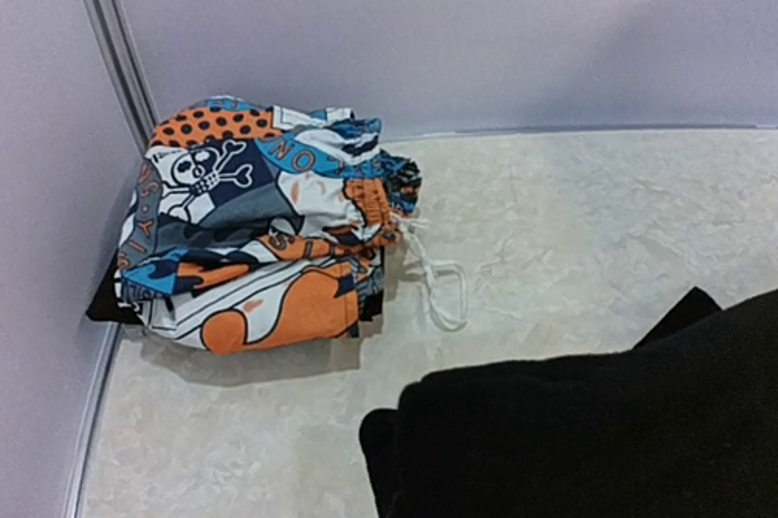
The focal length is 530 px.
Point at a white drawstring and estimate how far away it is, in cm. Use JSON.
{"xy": [450, 321], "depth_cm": 47.2}
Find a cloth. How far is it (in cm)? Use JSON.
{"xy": [267, 210], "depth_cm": 41.0}
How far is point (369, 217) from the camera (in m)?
0.435
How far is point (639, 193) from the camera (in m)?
0.592
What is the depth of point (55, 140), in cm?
42.8
